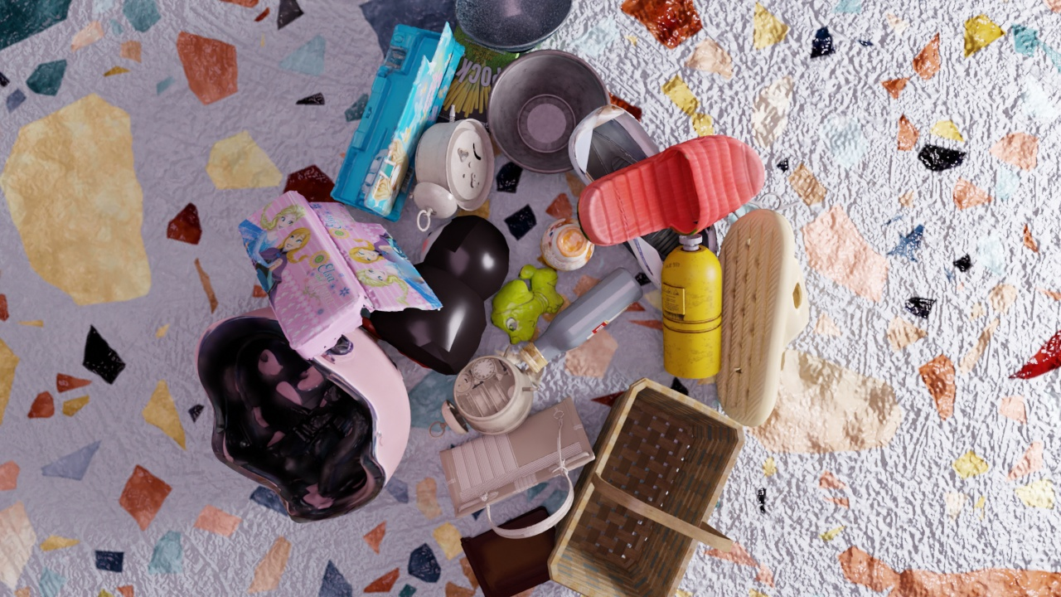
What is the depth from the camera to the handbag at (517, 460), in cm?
85.2
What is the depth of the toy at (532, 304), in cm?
93.4
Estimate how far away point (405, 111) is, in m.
0.84
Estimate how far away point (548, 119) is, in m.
0.88
